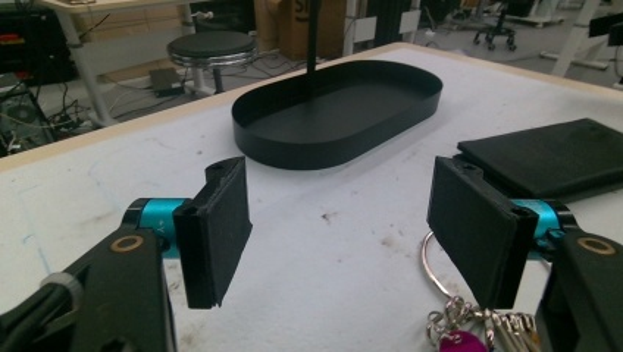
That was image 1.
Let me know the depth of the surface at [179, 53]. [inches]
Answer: 41.2 inches.
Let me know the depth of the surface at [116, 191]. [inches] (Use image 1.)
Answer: 10.9 inches.
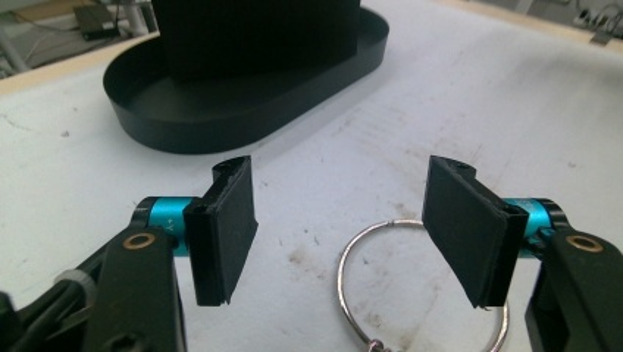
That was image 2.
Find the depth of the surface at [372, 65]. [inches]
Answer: 12.7 inches.
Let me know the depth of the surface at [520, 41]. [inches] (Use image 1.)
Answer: 129.1 inches.
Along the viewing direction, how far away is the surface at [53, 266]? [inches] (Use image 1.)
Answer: 8.4 inches.
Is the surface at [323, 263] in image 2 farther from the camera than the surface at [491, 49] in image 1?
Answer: No.
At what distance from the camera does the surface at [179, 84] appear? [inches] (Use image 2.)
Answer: 11.7 inches.
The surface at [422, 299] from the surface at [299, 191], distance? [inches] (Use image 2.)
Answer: 3.9 inches.
